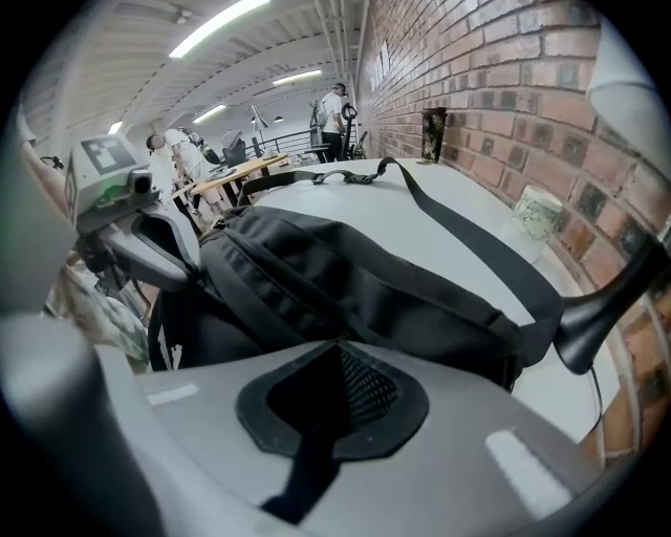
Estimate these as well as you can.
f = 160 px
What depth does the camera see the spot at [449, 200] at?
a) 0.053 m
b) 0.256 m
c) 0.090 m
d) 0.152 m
b
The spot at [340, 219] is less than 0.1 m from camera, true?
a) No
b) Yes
a
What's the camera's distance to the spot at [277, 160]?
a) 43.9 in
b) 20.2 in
a
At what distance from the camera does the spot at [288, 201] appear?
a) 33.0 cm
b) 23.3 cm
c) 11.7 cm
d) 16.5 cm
a
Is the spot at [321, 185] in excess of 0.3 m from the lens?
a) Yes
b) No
a
